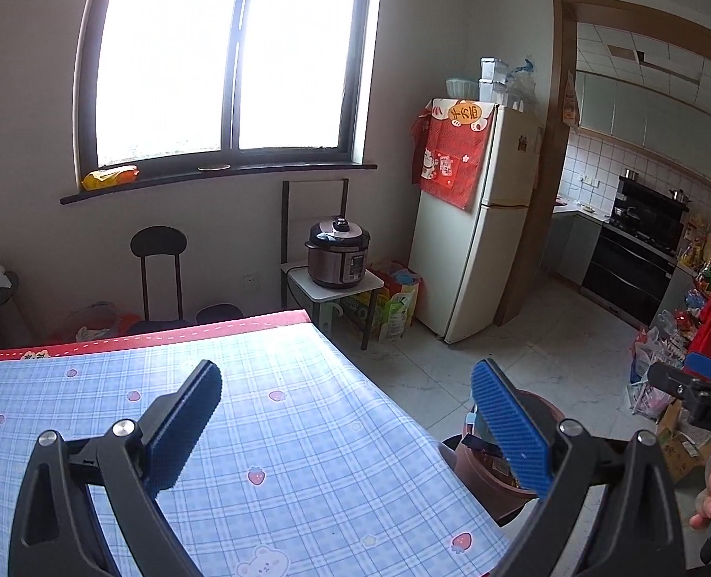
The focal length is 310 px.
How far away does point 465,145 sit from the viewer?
54.58 inches

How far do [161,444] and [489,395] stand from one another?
10.5cm

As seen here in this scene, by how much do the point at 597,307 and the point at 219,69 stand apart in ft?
11.629

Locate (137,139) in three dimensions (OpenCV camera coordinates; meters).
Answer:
(-0.962, -0.651, 1.015)

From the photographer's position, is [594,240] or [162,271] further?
[594,240]

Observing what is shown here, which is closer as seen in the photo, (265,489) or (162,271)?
(265,489)

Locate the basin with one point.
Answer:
(480, 468)

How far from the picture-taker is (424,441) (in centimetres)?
40.8

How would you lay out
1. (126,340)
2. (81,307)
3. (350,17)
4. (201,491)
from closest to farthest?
(201,491)
(126,340)
(81,307)
(350,17)

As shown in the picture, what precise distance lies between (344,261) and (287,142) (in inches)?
28.75

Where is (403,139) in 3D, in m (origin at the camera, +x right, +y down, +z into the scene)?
(0.283, -0.867, 1.663)

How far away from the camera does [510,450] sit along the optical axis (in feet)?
0.268

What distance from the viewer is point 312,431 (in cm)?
45.2

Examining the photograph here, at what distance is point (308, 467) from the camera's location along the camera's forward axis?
394 millimetres

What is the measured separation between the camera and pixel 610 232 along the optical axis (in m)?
2.246

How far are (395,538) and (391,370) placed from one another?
1.310 meters

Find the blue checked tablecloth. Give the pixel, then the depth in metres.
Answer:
(265,437), 0.428 metres

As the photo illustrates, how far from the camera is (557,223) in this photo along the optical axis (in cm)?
240.7

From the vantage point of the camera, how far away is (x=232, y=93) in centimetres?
116.1
